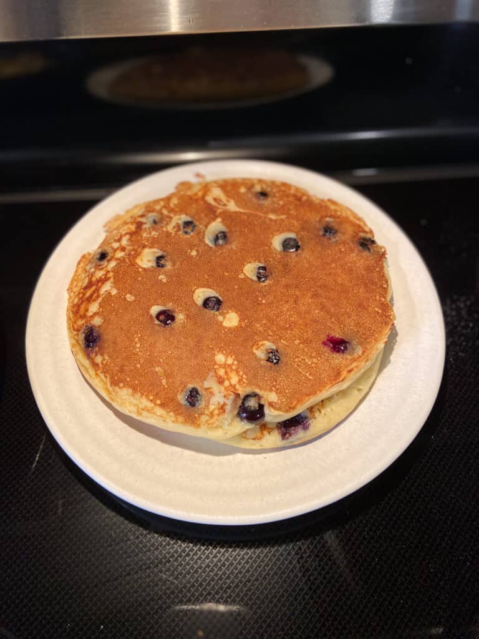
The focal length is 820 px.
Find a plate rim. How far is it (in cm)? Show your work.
Pixel: (242, 517)
Endpoints: (31, 379), (443, 347)
Span in pixels = √((443 − 31)² + (379 − 347)²) = 413 px
Physical span ≈ 25.6 cm
Distance from the camera = focal length × physical span ÷ span in pixels = 820 × 25.6 ÷ 413 = 50.8 cm
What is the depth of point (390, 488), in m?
0.53
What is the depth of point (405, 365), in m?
0.55
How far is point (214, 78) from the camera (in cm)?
67.1
